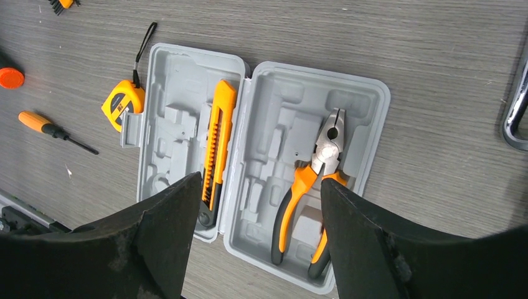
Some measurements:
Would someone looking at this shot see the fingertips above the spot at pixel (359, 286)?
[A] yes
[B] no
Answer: [A]
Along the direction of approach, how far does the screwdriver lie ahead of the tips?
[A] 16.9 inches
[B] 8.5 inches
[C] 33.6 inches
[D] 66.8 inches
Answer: [B]
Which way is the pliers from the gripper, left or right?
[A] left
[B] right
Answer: [B]
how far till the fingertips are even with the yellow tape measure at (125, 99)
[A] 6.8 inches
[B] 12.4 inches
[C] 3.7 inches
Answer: [A]
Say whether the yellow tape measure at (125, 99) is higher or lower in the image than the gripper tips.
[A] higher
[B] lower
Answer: [A]
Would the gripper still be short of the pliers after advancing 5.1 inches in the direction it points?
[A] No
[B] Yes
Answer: [A]
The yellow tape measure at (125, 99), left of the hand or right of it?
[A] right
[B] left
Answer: [B]
